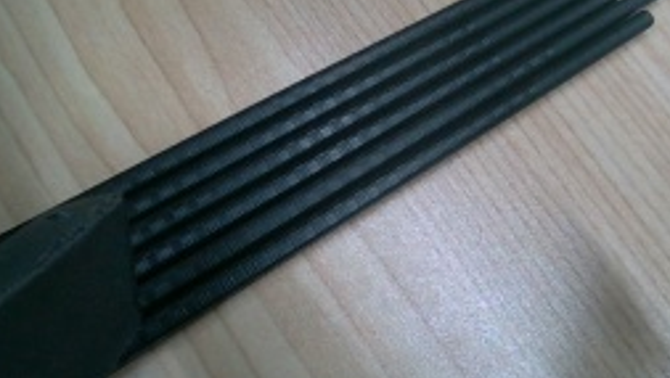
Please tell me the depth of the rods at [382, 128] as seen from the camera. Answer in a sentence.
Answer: In this image, the depth of the rods at [382, 128] is roughly 11.6 centimeters.
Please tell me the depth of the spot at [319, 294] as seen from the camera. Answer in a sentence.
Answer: In this image, the depth of the spot at [319, 294] is roughly 10.8 centimeters.
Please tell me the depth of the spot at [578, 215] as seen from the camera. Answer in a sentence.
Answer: In this image, the depth of the spot at [578, 215] is roughly 11.3 centimeters.
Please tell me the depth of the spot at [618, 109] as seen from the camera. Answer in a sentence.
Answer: In this image, the depth of the spot at [618, 109] is roughly 12.1 centimeters.
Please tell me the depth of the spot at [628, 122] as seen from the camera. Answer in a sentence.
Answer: In this image, the depth of the spot at [628, 122] is roughly 12.0 centimeters.
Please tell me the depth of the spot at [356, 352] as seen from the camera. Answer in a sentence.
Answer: In this image, the depth of the spot at [356, 352] is roughly 10.4 centimeters.
